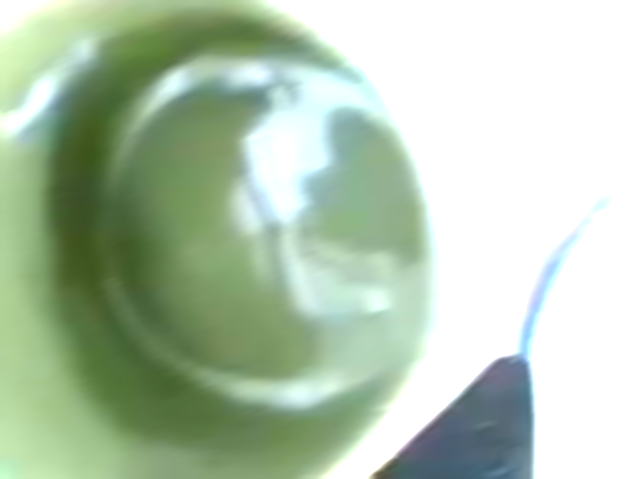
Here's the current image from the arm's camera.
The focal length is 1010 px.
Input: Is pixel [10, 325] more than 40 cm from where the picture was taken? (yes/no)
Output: No
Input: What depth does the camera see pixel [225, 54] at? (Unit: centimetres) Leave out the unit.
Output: 24
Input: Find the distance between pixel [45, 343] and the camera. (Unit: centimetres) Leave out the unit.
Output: 22
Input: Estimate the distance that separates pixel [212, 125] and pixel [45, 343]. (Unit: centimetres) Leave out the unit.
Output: 6
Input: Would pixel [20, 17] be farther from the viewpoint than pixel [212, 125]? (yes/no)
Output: No
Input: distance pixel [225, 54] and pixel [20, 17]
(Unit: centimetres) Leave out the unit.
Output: 7
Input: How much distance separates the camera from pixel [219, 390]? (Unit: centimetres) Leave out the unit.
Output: 25
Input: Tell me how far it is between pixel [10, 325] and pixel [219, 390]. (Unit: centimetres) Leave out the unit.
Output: 6
